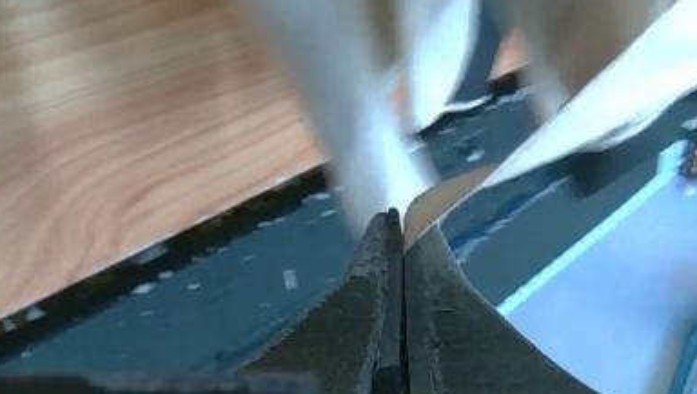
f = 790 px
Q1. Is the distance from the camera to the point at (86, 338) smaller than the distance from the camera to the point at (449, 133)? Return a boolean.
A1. True

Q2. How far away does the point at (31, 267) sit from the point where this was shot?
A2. 21.2 centimetres.

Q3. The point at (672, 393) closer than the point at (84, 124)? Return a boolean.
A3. False

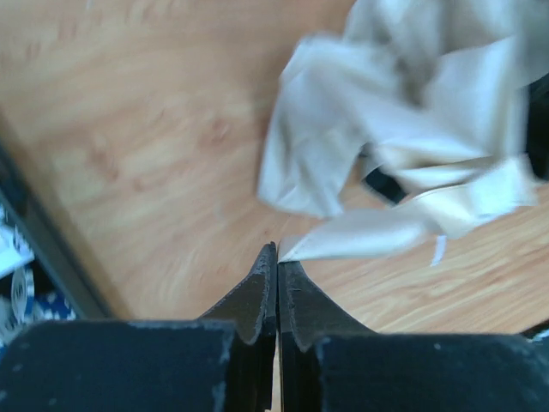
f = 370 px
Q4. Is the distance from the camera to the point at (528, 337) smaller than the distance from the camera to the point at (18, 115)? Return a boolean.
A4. False

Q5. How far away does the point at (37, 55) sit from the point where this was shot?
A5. 27.1 centimetres.

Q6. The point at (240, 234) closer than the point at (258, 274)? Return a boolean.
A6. False

